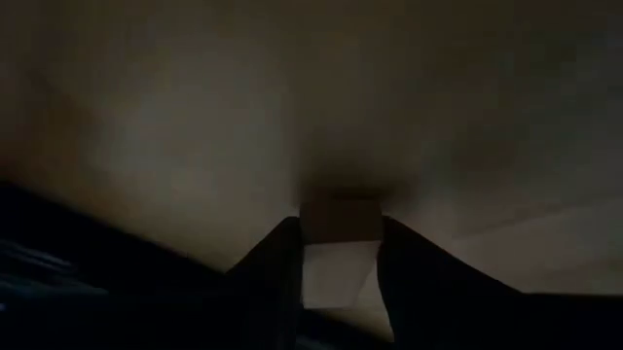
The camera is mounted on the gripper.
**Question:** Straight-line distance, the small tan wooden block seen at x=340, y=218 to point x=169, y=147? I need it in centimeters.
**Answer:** 5.5 cm

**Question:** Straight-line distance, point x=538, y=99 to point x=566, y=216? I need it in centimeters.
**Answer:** 5.4 cm

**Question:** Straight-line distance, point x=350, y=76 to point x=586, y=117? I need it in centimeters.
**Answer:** 5.3 cm

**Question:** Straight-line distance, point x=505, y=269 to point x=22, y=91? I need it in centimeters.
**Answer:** 17.7 cm

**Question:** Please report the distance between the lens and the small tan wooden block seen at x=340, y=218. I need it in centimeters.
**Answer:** 9.5 cm

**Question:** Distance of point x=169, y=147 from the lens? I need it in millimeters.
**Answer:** 92 mm

